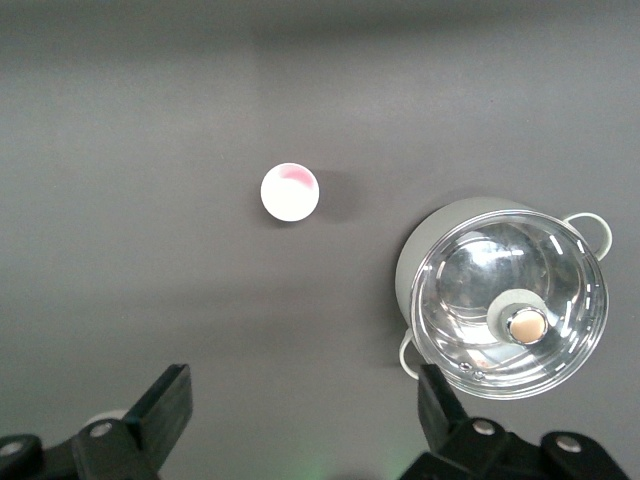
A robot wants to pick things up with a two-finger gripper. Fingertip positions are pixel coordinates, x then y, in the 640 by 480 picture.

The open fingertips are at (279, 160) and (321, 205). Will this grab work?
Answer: Yes

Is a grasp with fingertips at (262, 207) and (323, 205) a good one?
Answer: Yes

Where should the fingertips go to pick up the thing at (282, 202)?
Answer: [[276, 164], [316, 209]]

